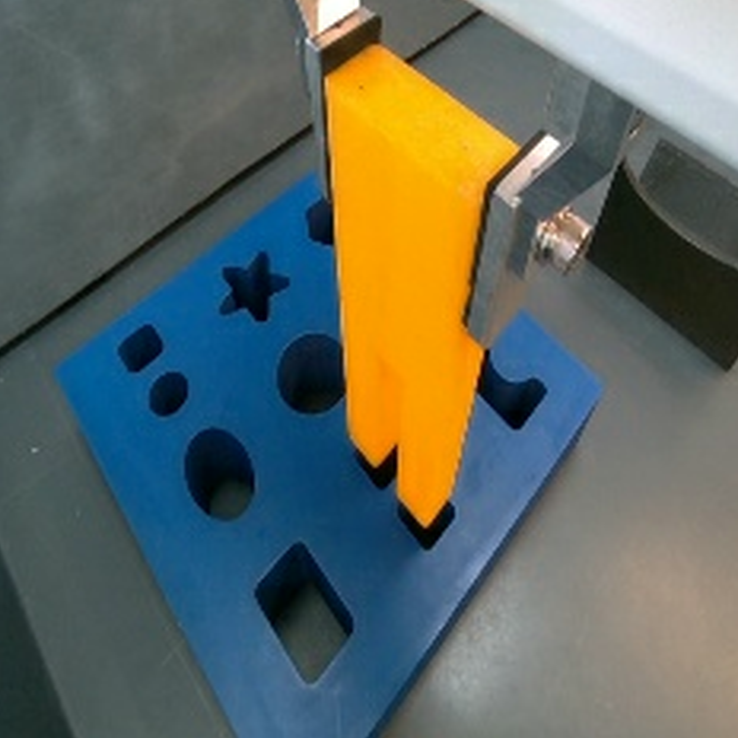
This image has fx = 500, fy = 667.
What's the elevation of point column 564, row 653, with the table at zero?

0 millimetres.

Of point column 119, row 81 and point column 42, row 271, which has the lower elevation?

Point column 42, row 271.

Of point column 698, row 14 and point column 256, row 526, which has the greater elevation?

Point column 698, row 14.

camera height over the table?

289 millimetres.

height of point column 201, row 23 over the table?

78 millimetres.

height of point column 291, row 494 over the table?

49 millimetres.

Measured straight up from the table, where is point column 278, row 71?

39 millimetres.

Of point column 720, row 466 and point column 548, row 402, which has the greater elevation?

Point column 548, row 402.

